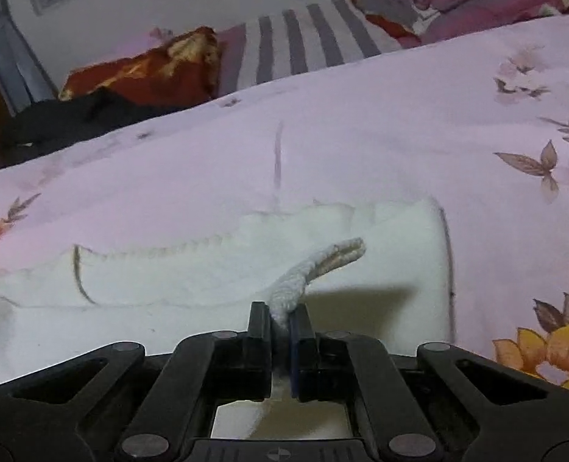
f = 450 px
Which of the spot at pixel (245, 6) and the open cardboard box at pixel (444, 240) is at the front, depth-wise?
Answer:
There isn't an open cardboard box in this view.
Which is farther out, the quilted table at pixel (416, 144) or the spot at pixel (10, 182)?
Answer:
I can't see the quilted table here.
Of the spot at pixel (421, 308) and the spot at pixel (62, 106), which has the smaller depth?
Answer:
The spot at pixel (421, 308)
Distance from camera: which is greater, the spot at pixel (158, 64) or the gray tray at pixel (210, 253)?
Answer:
I don't see the gray tray anywhere in the frame.
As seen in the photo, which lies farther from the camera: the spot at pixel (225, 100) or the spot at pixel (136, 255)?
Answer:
The spot at pixel (225, 100)
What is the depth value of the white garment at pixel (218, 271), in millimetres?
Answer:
302 millimeters
